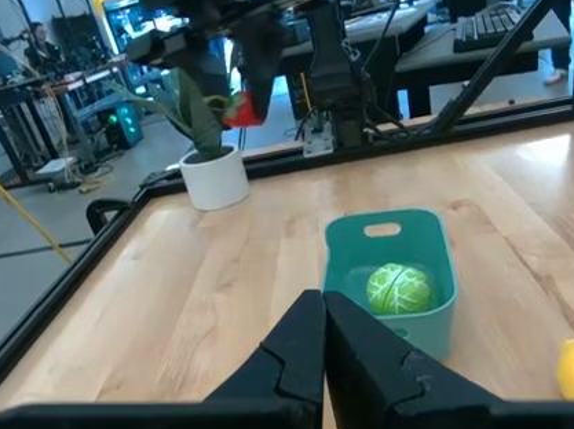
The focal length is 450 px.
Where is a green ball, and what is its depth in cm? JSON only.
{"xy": [399, 292], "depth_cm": 34.3}
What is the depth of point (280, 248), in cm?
52.6
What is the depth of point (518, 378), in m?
0.296
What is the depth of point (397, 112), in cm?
104.0
